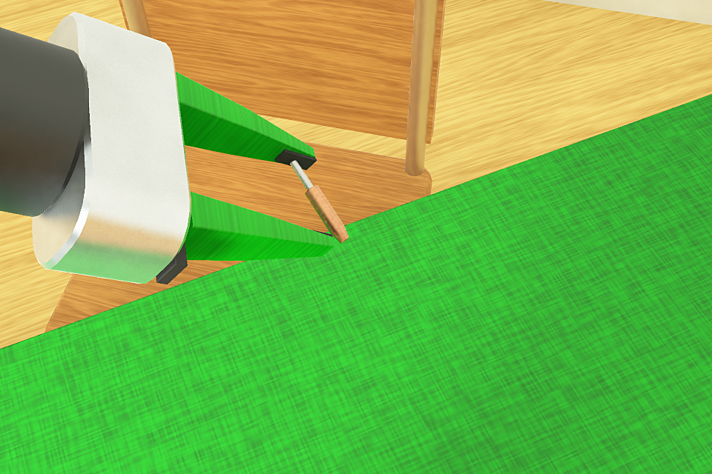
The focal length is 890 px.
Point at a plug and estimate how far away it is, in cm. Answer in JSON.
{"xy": [321, 205], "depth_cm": 46.2}
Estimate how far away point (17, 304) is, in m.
1.697
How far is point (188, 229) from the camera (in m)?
0.382
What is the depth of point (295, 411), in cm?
62.8
